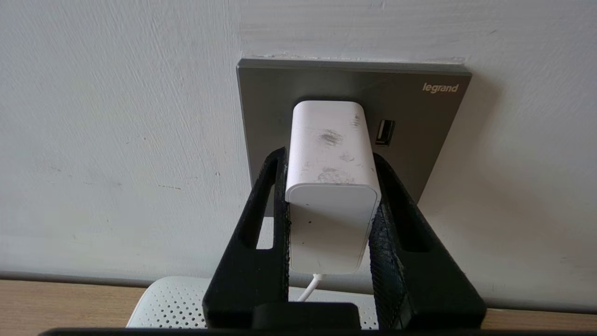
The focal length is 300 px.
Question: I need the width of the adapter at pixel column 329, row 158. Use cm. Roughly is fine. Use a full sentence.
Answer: A grasp on the adapter at pixel column 329, row 158 requires a jaw opening of about 3 centimeters.

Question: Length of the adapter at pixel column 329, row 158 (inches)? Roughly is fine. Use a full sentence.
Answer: Measured along its longest side, the adapter at pixel column 329, row 158 is about 3 inches.

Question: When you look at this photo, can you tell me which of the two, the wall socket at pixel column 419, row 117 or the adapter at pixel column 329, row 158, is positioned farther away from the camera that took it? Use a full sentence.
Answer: Ranking the wall socket at pixel column 419, row 117 and the adapter at pixel column 329, row 158 by depth, the farther comes out as the wall socket.

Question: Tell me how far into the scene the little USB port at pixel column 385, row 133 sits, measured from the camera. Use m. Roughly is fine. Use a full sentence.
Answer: The range from the camera to the little USB port at pixel column 385, row 133 is 0.13 meters.

